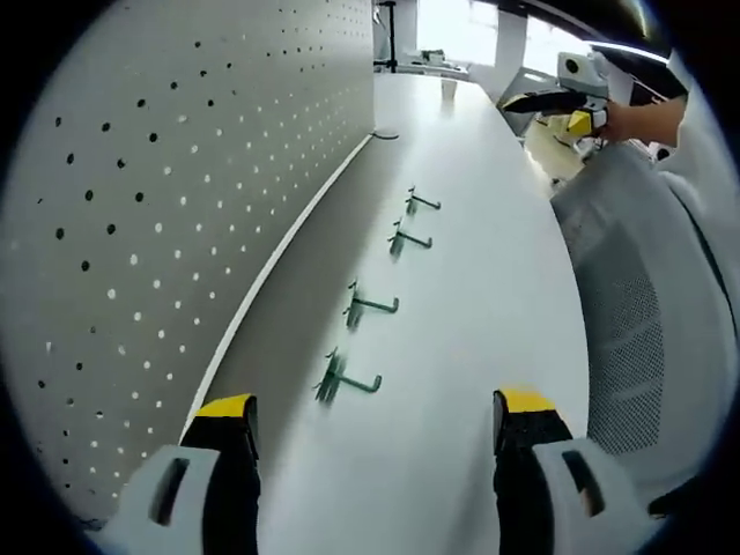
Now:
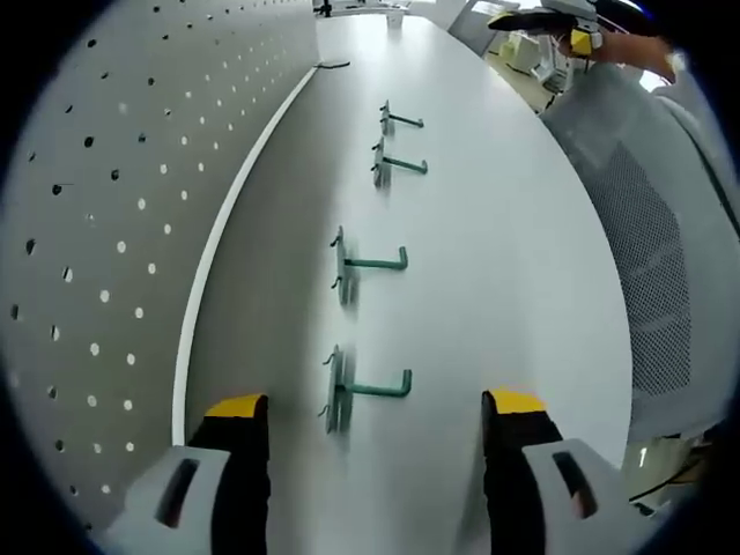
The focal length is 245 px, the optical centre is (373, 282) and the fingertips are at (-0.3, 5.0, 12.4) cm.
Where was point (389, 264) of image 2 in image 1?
[384, 306]
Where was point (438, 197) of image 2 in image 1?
[434, 267]
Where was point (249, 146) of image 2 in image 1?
[296, 212]
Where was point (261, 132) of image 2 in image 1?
[310, 200]
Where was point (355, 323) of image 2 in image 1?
[353, 339]
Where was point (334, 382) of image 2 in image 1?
[330, 369]
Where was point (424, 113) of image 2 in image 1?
[446, 196]
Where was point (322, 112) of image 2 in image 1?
[364, 185]
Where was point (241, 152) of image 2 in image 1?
[287, 216]
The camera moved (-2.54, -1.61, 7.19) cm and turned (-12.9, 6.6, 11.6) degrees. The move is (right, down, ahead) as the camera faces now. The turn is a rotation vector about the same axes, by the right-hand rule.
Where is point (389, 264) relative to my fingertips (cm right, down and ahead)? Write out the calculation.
Same point in image 1: (384, 306)
Lens distortion: small
Without the rotation = (384, 306) rotated by (12.9, -6.6, -11.6) degrees = (355, 251)
Disparity in x = 355 - 389 = -34 px
Pixels from centre = 355 - 373 = -18 px
Depth = (focal length · move right - pixels from centre · move ahead) / disparity = (245 · (-2.54) - (-18) · 7.19) / (-34) = (-622.3 - (-129.42)) / (-34) = -492.88 / (-34) = 14.5 cm
Right of the camera = (x - centre x) · depth / focal length = (389 - 373) · 14.5 / 245 = 0.9 cm
Down from the camera = (y - centre y) · depth / focal length = (264 - 282) · 14.5 / 245 = -1.1 cm
From the fingertips = (right, down, depth) - fingertips = (0.9, -1.1, 14.5) - (-0.3, 5.0, 12.4) = (1.2, -6.1, 2.1) cm
Between the fingers? no
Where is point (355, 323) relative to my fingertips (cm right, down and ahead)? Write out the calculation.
Same point in image 1: (353, 339)
Lens distortion: small
Without the rotation = (353, 339) rotated by (12.9, -6.6, -11.6) degrees = (332, 289)
Disparity in y = 289 - 323 = -34 px
Pixels from centre = 289 - 282 = 7 px
Depth = (focal length · move down - pixels from centre · move ahead) / disparity = (245 · (-1.61) - 7 · 7.19) / (-34) = (-394.45 - 50.33) / (-34) = -444.78 / (-34) = 13.1 cm
Right of the camera = (x - centre x) · depth / focal length = (355 - 373) · 13.1 / 245 = -1.0 cm
Down from the camera = (y - centre y) · depth / focal length = (323 - 282) · 13.1 / 245 = 2.2 cm
From the fingertips = (right, down, depth) - fingertips = (-1.0, 2.2, 13.1) - (-0.3, 5.0, 12.4) = (-0.7, -2.8, 0.7) cm
Between the fingers? no
